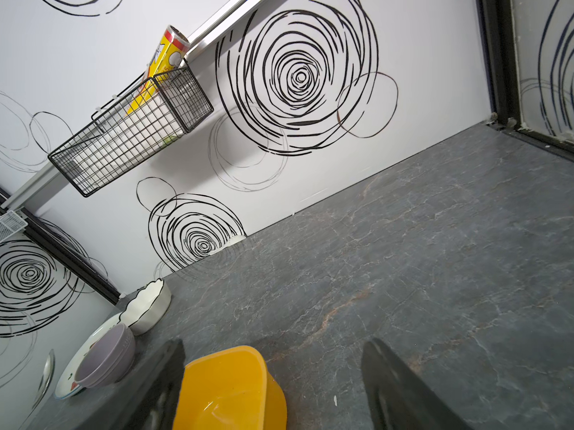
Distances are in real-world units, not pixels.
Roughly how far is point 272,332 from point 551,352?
0.290 m

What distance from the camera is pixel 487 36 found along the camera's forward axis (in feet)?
1.387

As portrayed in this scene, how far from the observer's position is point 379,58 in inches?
18.48

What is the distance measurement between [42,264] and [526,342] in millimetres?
1095

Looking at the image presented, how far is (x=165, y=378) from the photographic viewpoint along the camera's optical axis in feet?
0.255

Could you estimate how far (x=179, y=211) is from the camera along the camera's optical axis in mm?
681

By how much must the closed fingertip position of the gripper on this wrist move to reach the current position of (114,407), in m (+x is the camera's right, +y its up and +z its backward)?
(-0.039, 0.004, 0.036)

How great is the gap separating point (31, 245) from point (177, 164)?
56.5 centimetres

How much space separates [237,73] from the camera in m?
0.499

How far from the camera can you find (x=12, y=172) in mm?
640

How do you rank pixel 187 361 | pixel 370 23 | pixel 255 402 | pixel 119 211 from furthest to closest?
1. pixel 119 211
2. pixel 370 23
3. pixel 187 361
4. pixel 255 402

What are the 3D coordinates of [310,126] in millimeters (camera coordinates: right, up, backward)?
(50, 184, -539)

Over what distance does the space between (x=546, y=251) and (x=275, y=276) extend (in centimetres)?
35.6

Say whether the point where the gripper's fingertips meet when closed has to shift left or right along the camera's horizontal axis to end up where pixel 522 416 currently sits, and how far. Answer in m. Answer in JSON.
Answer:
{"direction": "right", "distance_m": 0.179}

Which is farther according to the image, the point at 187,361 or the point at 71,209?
the point at 71,209

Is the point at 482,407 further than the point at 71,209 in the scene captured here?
No

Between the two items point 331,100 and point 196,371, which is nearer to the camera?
point 196,371

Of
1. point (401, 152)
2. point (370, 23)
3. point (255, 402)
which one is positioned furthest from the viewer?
point (401, 152)

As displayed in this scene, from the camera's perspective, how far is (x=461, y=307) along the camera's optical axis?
0.861 ft

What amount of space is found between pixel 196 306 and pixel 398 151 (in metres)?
0.552

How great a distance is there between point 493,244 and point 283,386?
11.53 inches

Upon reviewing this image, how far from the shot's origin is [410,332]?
0.269 m

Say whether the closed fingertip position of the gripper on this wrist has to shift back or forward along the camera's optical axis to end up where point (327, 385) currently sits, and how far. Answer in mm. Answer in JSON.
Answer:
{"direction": "forward", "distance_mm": 175}

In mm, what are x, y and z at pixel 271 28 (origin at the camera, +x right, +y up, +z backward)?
(-31, 333, -457)

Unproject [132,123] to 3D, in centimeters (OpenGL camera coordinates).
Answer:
(-24.8, 13.6, -36.8)

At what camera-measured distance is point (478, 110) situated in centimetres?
49.5

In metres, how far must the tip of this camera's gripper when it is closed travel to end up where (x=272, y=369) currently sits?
0.265
